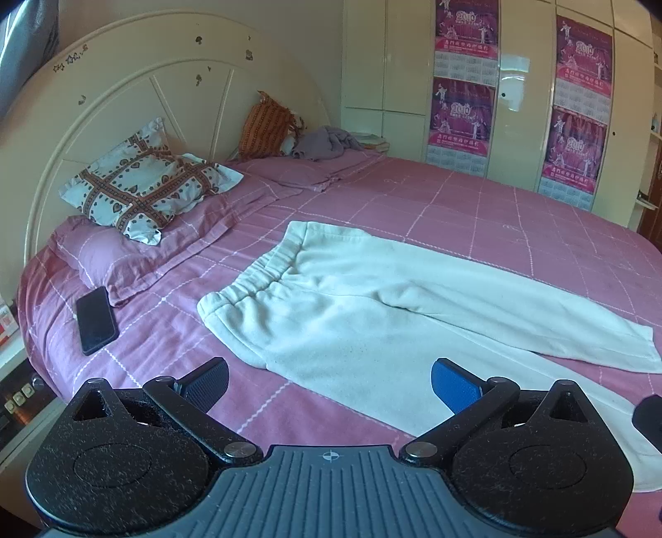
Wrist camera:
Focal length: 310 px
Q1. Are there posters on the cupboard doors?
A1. Yes, there are several.

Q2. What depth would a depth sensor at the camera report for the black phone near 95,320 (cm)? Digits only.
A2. 45.3

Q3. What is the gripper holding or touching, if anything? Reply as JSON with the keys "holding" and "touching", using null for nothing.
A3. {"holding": null, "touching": null}

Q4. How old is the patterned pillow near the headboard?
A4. The photo can't show how old the pillow is.

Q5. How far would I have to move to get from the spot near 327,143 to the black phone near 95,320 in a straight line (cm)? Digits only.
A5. 110.7

